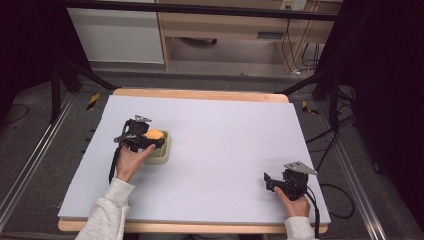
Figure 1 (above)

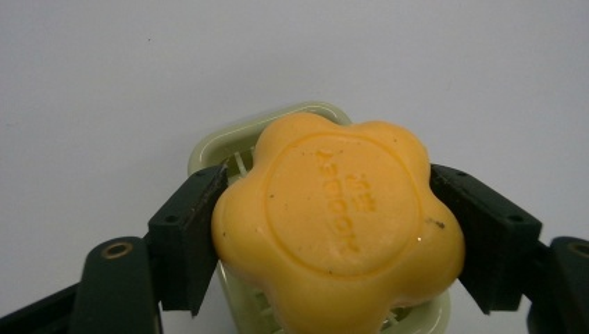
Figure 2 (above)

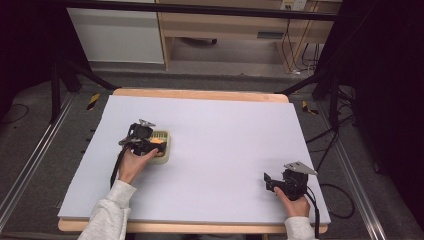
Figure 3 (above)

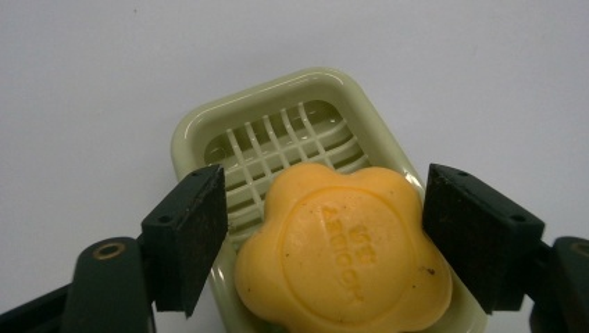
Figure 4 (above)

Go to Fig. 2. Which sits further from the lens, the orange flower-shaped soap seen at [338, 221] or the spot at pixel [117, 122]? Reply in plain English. The spot at pixel [117, 122] is further.
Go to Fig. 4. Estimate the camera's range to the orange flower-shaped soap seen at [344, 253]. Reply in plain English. Roughly 8.6cm from the viewpoint.
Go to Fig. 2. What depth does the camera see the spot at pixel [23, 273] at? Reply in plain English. The camera is 14.8cm from the spot at pixel [23, 273].
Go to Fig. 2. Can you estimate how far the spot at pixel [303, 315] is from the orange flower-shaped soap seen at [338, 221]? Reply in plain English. 2.1cm
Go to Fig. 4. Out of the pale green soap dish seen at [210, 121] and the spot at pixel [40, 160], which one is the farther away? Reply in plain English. The spot at pixel [40, 160] is further.
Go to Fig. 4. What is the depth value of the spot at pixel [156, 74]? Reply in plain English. The spot at pixel [156, 74] sits about 17.5cm away.
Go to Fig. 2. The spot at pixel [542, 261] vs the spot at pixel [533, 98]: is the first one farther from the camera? nope
